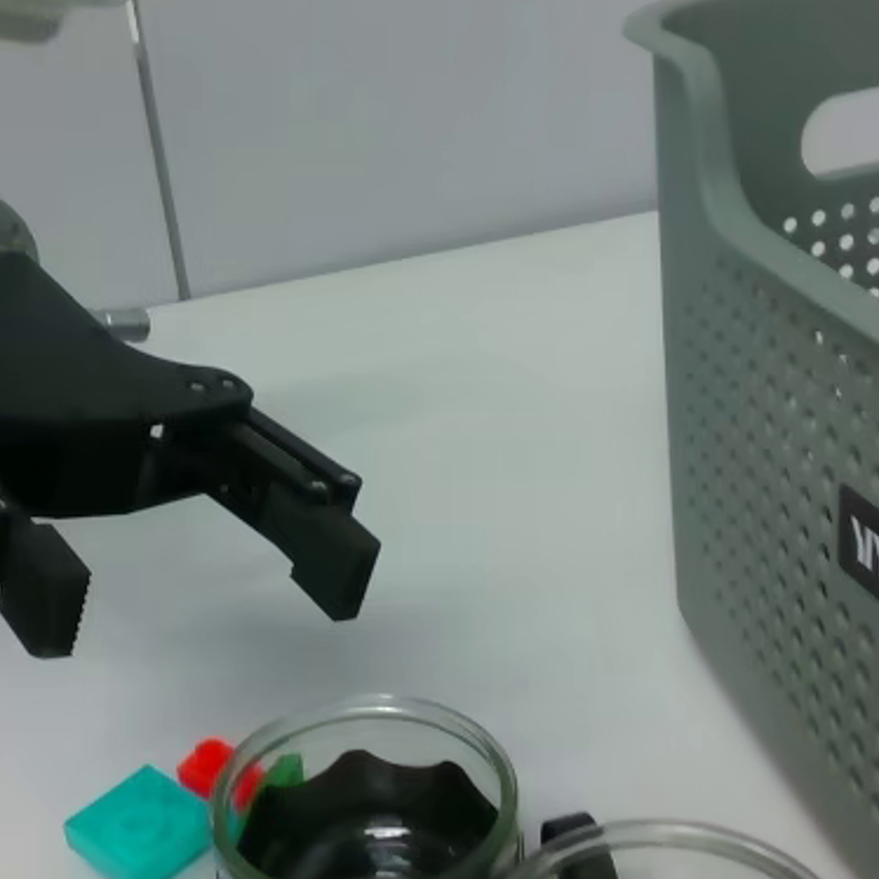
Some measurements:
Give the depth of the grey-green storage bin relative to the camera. 292 millimeters
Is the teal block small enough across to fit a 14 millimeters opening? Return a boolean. false
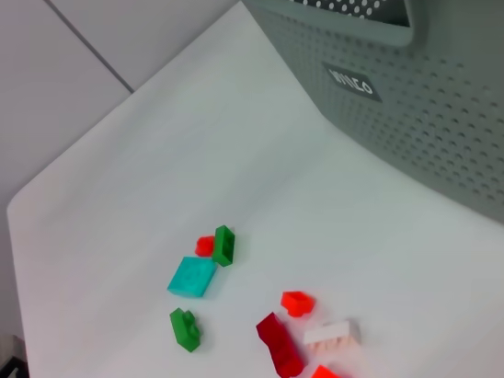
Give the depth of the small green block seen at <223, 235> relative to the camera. 450 millimeters
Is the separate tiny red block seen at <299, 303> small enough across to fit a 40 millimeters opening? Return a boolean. true
